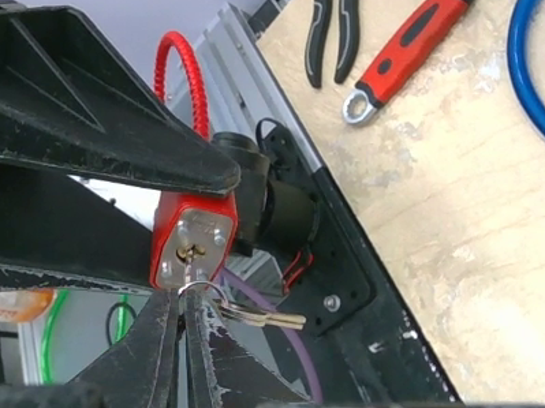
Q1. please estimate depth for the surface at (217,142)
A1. 0.449 metres

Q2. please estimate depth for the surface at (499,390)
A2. 0.403 metres

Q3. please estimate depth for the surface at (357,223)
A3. 0.507 metres

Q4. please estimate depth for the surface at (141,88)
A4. 0.173 metres

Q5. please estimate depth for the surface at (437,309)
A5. 0.443 metres

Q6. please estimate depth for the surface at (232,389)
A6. 0.082 metres

